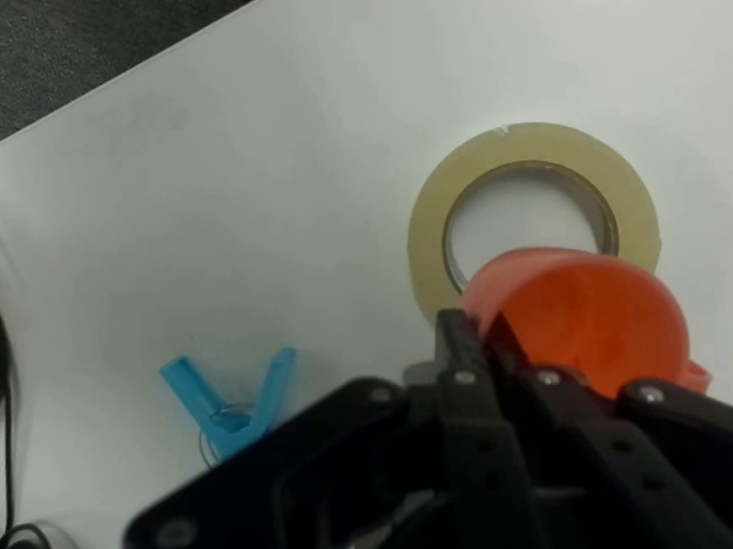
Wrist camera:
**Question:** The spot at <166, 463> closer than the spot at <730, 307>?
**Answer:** No

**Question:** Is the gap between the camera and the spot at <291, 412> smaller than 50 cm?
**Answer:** Yes

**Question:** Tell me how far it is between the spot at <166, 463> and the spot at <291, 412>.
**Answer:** roughly 9.9 cm

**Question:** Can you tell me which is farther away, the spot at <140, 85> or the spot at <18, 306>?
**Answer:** The spot at <18, 306> is farther.

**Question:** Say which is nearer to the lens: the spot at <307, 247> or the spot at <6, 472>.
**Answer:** The nearer one is the spot at <307, 247>.

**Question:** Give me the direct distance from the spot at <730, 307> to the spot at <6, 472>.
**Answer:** 47.6 cm or so.

